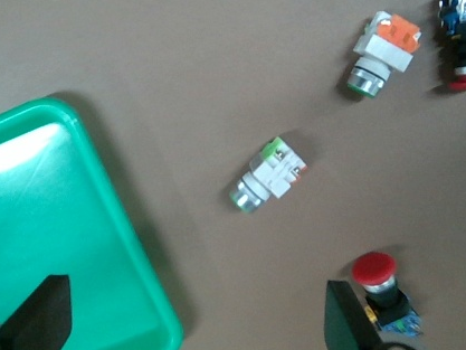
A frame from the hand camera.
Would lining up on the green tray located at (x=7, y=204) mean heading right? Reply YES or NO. NO
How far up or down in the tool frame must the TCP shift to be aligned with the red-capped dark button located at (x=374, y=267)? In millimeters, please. down by 66
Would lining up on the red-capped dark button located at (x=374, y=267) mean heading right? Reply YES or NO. YES
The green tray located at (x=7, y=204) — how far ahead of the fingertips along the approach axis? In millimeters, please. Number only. 211
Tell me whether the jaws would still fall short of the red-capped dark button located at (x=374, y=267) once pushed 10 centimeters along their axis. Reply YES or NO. YES
